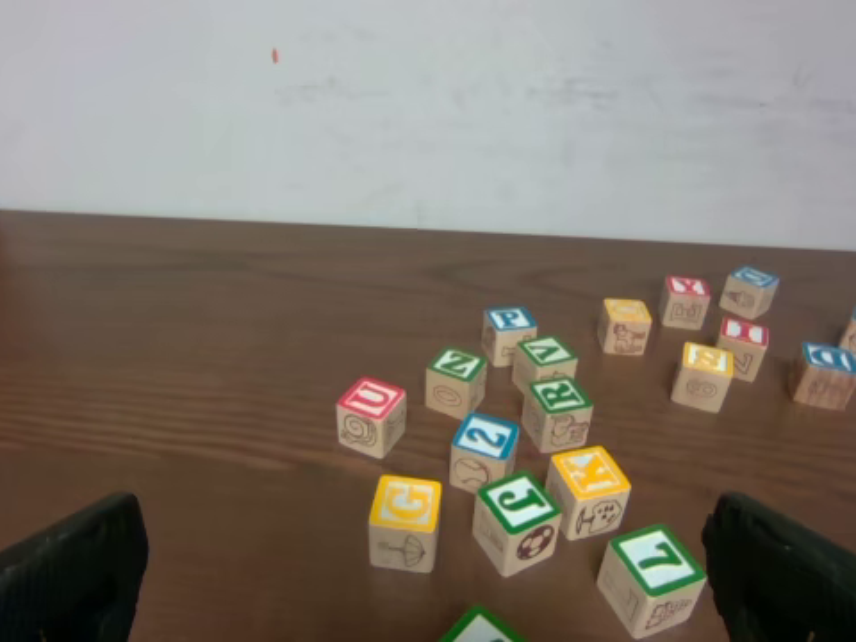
1. How much does the wrist need to advance for the fingertips to be even with the yellow block @ (407, 498)? Roughly is fine.
Approximately 13 centimetres.
